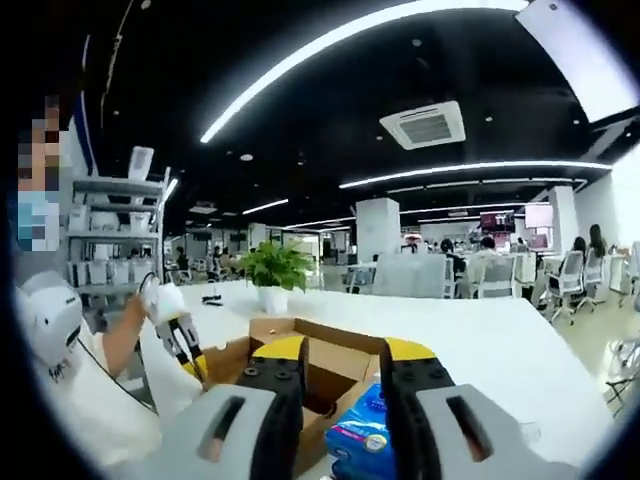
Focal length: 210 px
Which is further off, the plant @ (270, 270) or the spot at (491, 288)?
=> The spot at (491, 288)
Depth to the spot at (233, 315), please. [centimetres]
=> Approximately 83.5 centimetres
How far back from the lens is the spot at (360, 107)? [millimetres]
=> Approximately 2131 millimetres
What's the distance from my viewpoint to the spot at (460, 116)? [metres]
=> Approximately 1.786 metres
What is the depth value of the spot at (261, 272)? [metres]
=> Approximately 0.873 metres
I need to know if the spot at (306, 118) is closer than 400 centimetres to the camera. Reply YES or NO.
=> YES
